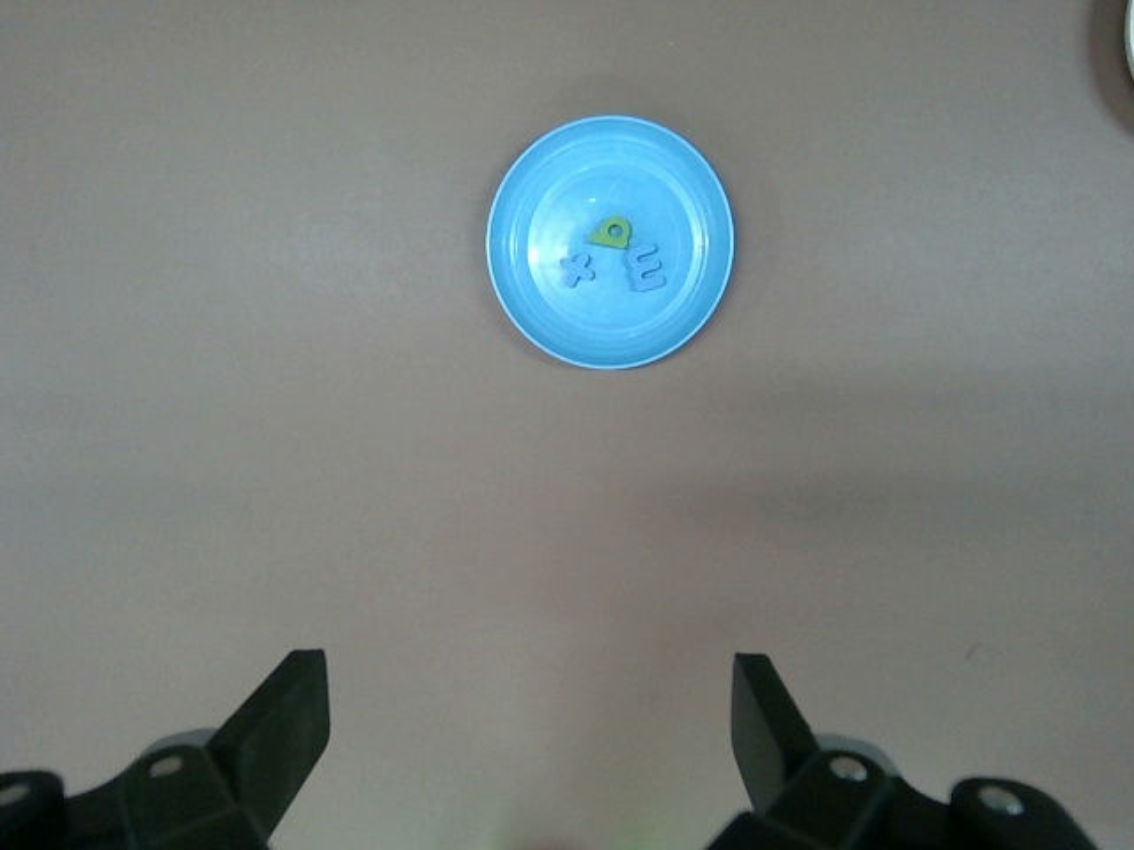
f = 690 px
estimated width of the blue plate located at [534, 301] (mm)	199
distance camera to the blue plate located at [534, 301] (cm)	57
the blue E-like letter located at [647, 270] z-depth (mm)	567
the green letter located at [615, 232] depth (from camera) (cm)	56
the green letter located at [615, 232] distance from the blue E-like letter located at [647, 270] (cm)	4
